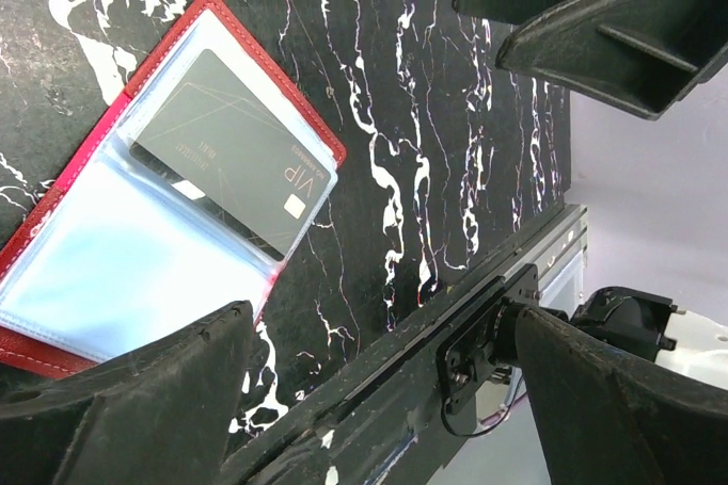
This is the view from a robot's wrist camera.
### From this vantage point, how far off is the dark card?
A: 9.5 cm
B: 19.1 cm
B

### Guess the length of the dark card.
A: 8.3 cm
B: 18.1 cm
A

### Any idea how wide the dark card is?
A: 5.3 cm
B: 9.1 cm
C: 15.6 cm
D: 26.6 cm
A

